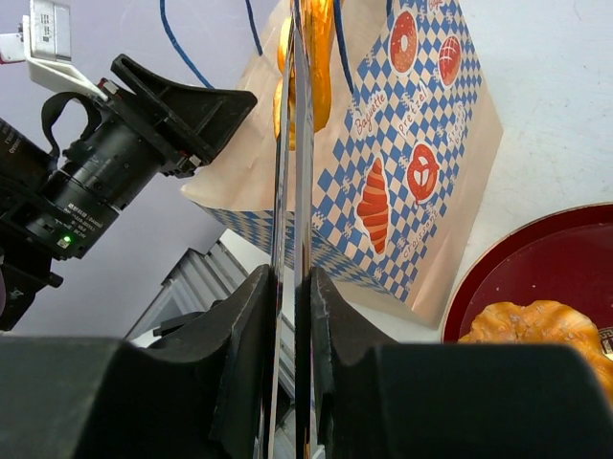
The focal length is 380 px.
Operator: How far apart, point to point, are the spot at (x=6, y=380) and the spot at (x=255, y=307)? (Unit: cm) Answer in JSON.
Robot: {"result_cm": 7.0}
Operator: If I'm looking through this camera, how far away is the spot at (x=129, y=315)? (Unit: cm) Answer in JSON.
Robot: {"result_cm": 76.4}
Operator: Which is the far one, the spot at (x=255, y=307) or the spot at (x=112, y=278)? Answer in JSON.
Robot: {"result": "spot at (x=112, y=278)"}
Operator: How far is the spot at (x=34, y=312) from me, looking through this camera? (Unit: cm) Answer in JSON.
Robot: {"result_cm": 65.4}
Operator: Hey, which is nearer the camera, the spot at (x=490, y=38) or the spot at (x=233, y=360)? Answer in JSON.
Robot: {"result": "spot at (x=233, y=360)"}
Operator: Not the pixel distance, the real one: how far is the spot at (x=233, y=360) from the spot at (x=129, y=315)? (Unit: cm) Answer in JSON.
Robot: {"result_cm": 79.2}
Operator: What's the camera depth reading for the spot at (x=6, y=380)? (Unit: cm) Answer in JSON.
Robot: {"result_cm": 3.1}
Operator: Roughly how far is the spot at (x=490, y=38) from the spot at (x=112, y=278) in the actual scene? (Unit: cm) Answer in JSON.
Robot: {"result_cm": 76.9}
